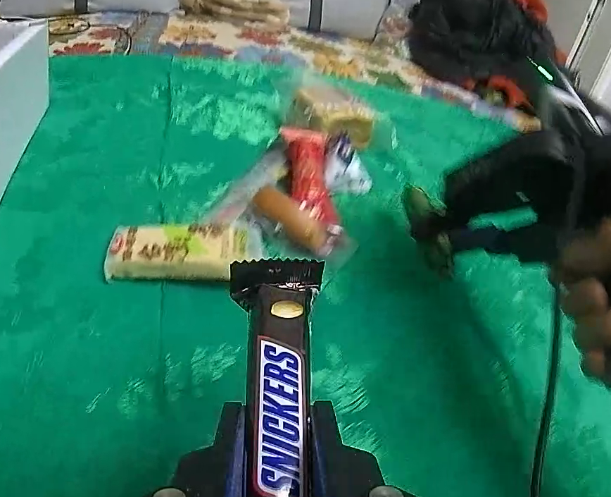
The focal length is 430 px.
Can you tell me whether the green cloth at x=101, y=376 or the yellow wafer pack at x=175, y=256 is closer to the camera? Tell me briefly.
The green cloth is closer.
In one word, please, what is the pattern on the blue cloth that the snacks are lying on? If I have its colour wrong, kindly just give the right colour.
Green
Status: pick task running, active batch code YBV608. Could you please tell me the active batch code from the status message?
The active batch code is YBV608.
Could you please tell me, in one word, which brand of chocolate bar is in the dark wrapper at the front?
Snickers
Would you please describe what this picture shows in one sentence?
A gripper holds a Snickers bar above a green cloth with several packaged snacks scattered on it, while a hand and another dark device are visible at the right.
